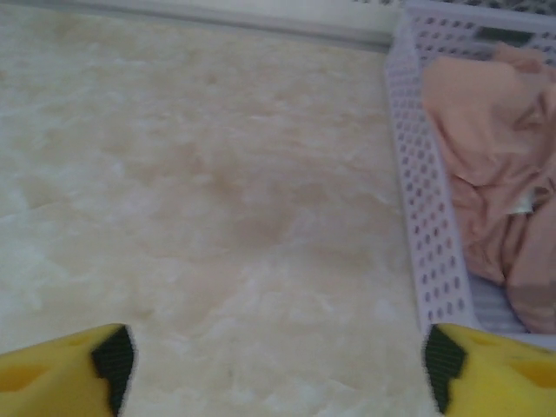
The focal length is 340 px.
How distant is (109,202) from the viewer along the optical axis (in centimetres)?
30.5

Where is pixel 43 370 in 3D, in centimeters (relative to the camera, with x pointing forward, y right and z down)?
(6.8, -4.7, 3.2)

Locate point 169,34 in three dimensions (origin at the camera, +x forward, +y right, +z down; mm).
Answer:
(408, -130, -214)

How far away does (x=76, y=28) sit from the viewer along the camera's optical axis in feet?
1.302

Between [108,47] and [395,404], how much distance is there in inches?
18.08

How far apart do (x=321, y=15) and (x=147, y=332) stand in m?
0.415

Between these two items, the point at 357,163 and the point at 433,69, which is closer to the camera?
the point at 433,69

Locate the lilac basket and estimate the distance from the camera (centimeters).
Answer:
(426, 218), 28.1 centimeters

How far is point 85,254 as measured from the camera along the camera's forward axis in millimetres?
282

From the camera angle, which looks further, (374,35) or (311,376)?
(374,35)

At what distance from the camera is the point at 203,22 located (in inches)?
16.75

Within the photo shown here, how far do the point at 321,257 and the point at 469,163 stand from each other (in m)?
0.142

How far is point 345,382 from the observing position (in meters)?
0.260

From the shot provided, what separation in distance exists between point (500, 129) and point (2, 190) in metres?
0.418

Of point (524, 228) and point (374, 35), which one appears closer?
point (524, 228)

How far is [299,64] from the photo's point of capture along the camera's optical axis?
0.407m

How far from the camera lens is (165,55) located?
39.2 centimetres

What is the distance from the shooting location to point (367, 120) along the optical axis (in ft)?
1.244
